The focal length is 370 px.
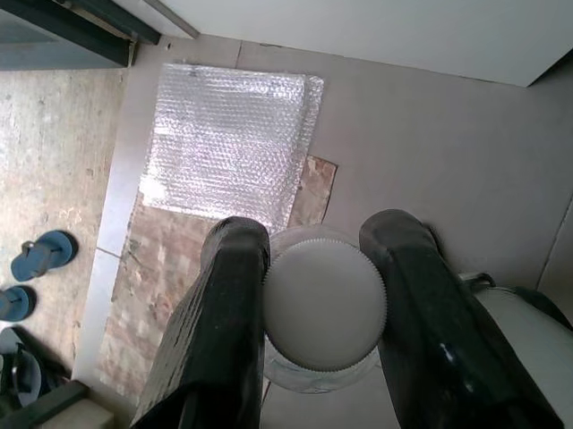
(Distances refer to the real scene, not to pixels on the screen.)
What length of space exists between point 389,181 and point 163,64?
1.649ft

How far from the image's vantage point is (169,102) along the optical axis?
71.9 centimetres

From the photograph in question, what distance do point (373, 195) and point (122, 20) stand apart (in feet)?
1.780

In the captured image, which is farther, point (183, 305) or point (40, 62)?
point (40, 62)

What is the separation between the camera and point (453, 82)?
0.561 m

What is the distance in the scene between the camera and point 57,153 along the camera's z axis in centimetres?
87.3

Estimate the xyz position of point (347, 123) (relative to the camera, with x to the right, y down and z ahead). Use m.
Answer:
(0.102, -0.158, 0.614)

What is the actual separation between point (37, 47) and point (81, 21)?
0.842 feet

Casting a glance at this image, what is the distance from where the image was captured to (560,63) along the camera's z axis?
0.515 m

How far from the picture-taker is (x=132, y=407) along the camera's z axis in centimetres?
81.8

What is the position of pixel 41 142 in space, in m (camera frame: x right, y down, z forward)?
(-0.612, -0.184, 0.890)

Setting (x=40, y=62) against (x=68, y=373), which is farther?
(x=68, y=373)

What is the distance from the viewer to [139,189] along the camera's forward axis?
2.507 feet

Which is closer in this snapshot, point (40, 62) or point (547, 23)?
point (547, 23)

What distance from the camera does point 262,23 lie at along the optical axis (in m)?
0.555

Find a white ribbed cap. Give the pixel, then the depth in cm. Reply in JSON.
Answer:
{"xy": [323, 307], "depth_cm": 7.4}

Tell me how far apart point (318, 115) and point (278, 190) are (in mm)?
149

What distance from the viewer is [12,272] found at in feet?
3.119
